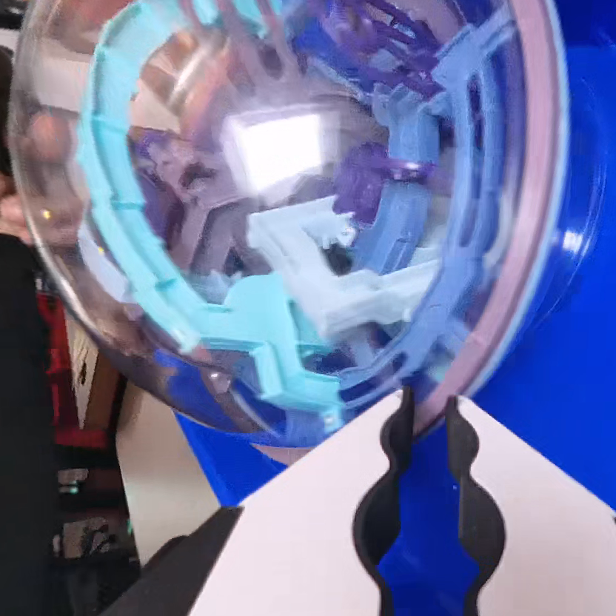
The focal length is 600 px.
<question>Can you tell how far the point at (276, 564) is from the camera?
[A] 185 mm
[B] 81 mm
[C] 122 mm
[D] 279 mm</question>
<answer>B</answer>
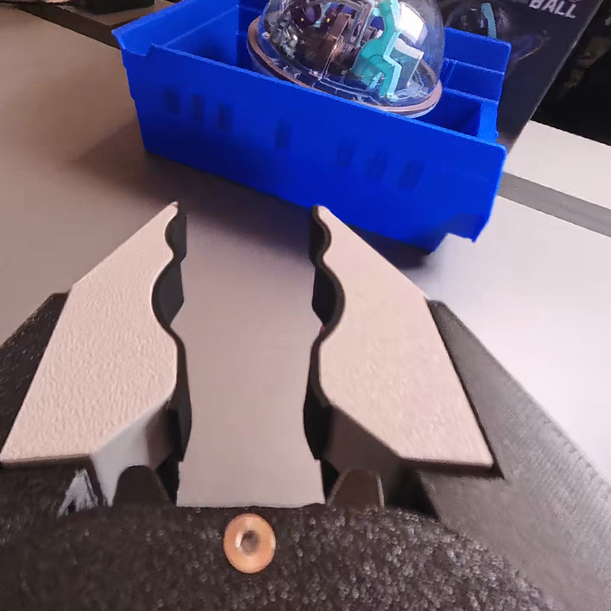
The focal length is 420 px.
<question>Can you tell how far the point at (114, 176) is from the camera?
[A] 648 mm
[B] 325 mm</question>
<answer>B</answer>
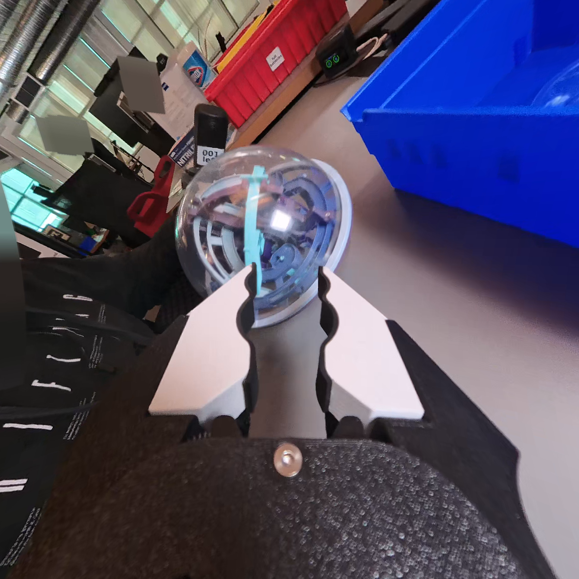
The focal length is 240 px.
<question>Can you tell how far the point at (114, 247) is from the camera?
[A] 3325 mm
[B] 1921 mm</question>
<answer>A</answer>
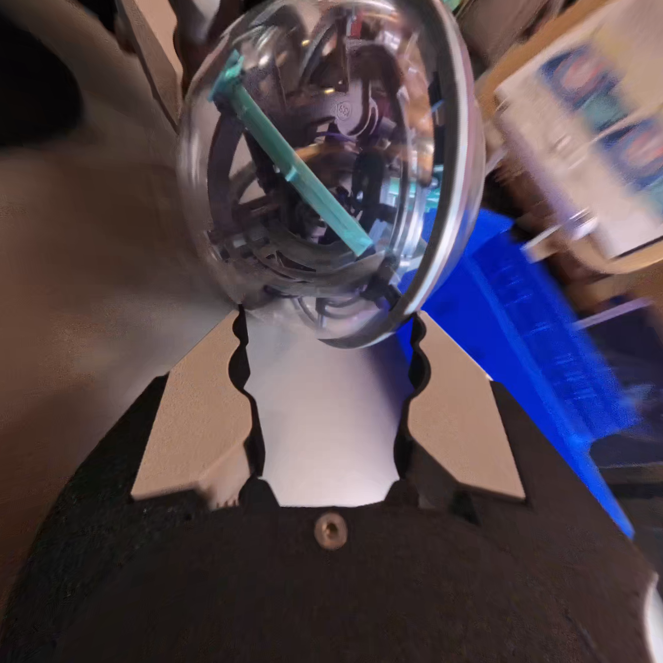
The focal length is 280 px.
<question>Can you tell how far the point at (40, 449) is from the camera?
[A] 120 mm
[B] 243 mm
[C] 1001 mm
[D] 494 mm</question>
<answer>A</answer>
